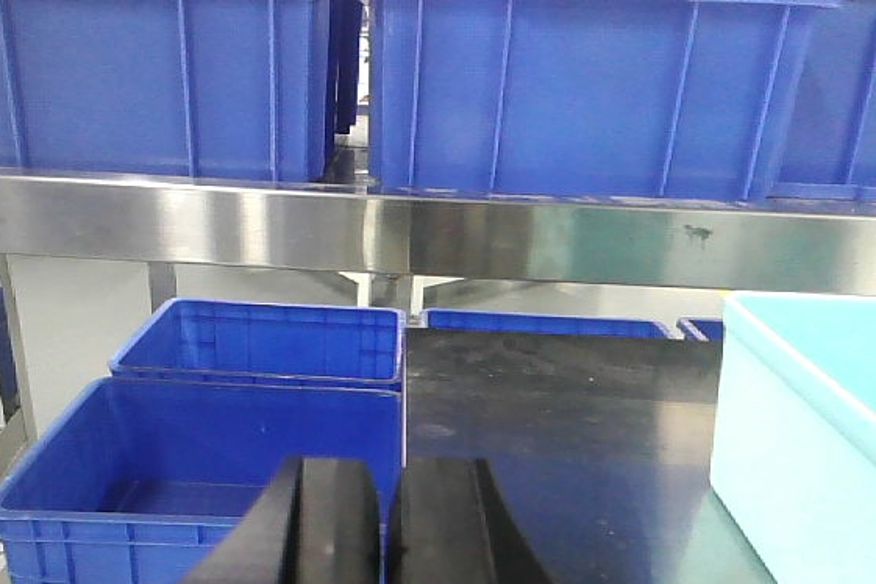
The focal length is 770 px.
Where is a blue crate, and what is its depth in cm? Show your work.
Pixel: (544, 97)
Edge pixels: (373, 99), (792, 99)
Size in the image = 792 - 373 = 419 px
Real size ~ 32.1 cm
Depth = focal length * real size / size in the image = 770 * 32.1 / 419 = 59.0 cm
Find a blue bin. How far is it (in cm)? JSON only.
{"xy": [197, 339], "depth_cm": 142.7}
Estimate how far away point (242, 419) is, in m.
1.168
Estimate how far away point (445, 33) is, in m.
0.586
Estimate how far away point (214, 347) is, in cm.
143.2
